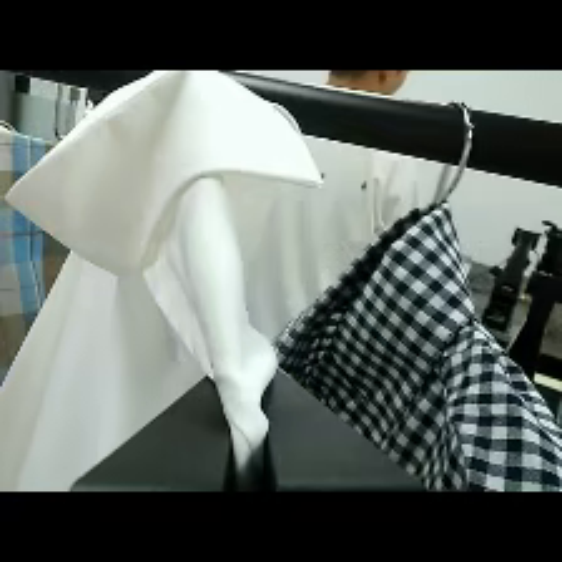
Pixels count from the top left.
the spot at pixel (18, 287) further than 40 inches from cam No
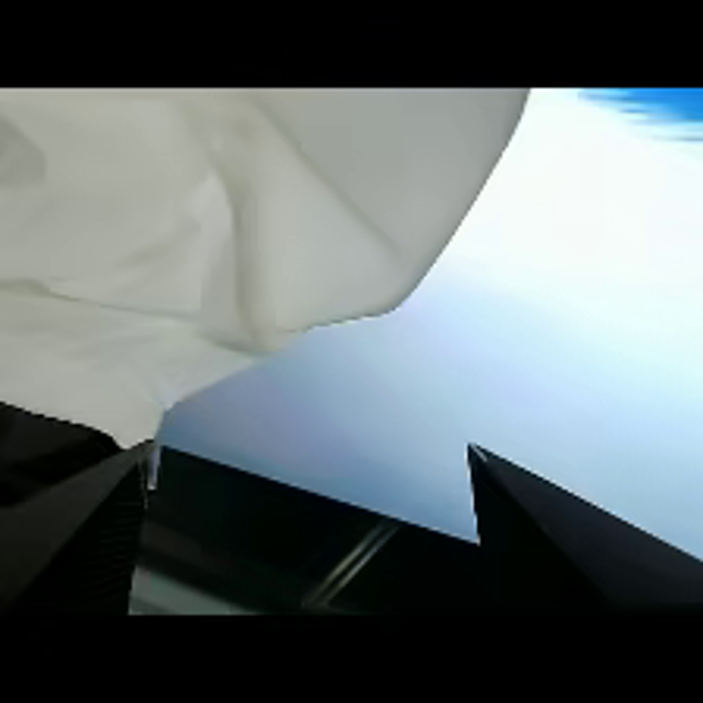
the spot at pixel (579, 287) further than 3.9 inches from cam Yes
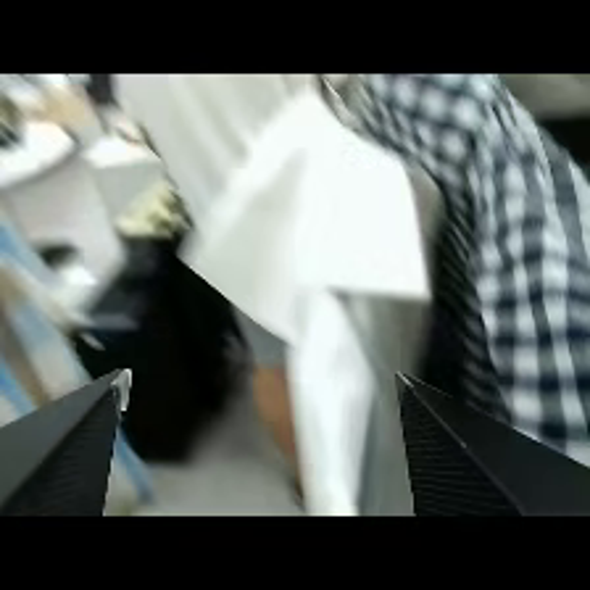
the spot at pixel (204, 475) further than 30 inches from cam Yes
